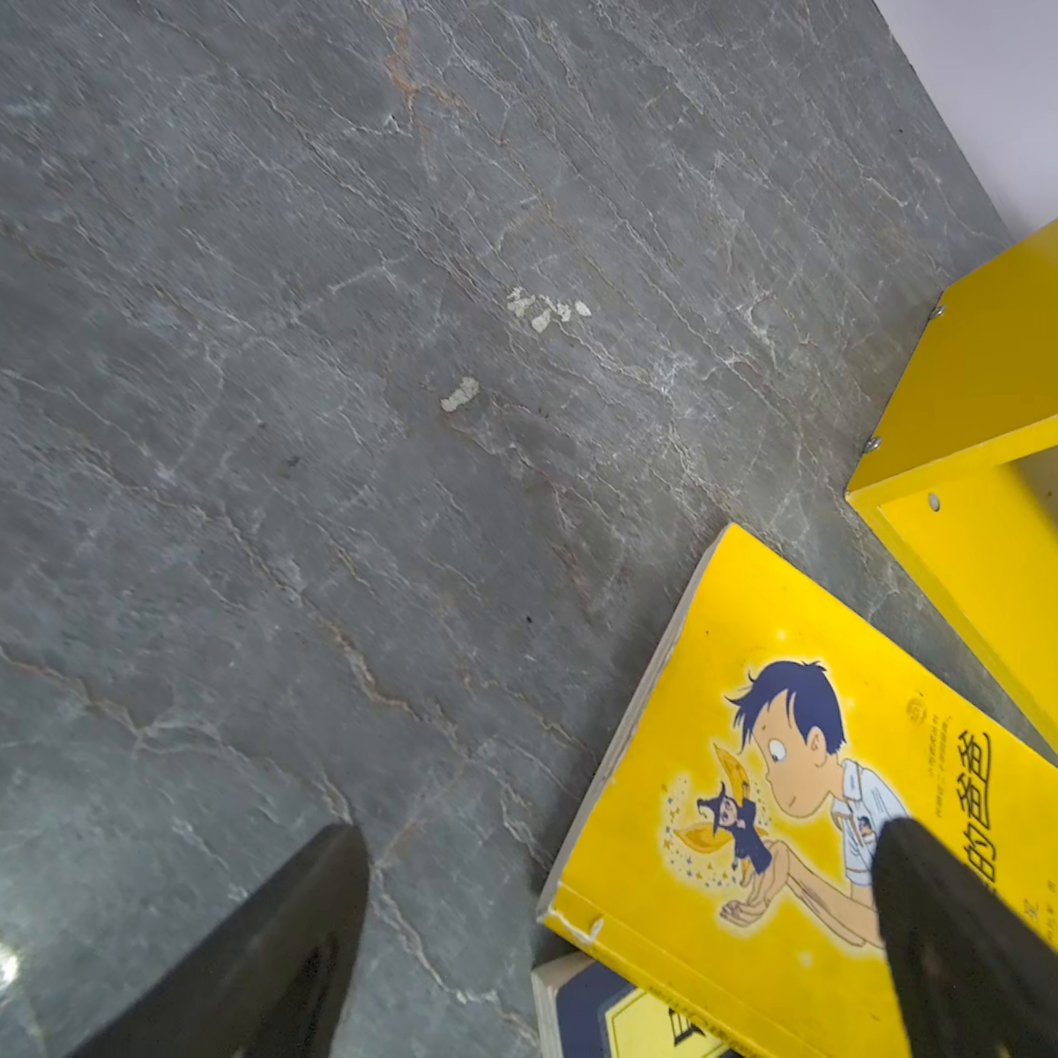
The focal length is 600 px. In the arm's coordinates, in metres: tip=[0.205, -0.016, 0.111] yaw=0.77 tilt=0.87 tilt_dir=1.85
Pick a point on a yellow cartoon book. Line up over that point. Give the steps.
Yellow cartoon book: at (787, 736)
Where the gripper would land: (430, 784)
Gap right in the image ≈ 0.123 m
Gap up in the image ≈ 0.010 m
Image right, in the arm's axes = (cos(yaw), sin(yaw)) = (cos(0.77), sin(0.77)) = (0.718, 0.696)
Image up, in the arm's axes = (-sin(yaw), cos(yaw)) = (-0.696, 0.718)
Move = gap right × image right + gap up × image up = 0.123 × (0.718, 0.696) + 0.010 × (-0.696, 0.718) = (0.081, 0.093) m
Goal = tip + move = (0.205, -0.016) + (0.081, 0.093) = (0.286, 0.077) m
Distance to move = √(0.081² + 0.093²) = 0.123 m
Lined up before the move (within 0.02 m)? 0.123 ≥ 0.02, so no
